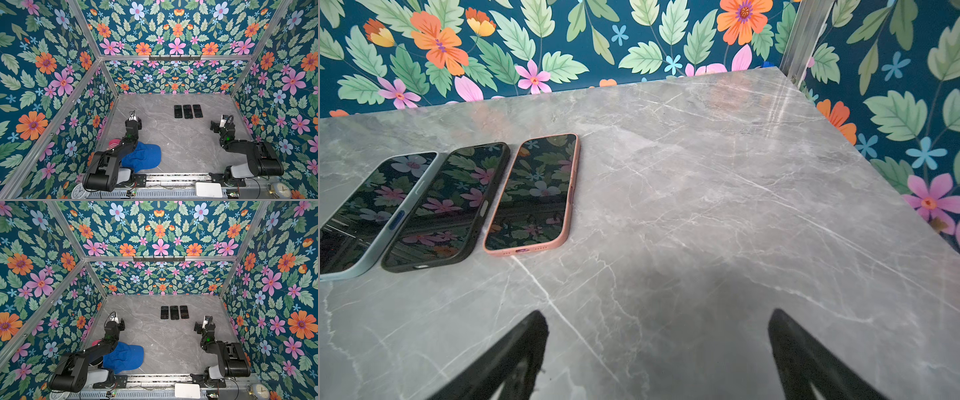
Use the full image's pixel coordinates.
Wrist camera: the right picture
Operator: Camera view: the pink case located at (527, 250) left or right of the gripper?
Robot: left
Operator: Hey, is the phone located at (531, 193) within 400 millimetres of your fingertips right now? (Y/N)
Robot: Y
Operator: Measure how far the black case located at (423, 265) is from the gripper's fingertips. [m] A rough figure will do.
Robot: 0.22 metres
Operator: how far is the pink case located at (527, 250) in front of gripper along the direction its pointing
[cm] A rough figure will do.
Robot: 9 centimetres
